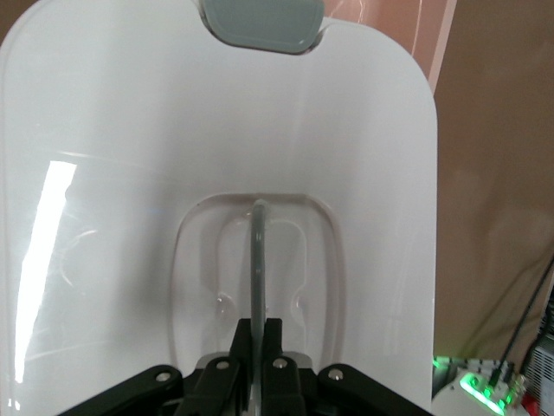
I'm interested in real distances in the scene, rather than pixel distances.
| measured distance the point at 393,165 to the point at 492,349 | 0.661 metres |
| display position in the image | not visible |
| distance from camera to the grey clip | 0.179 metres |
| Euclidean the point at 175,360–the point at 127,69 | 0.151 metres |
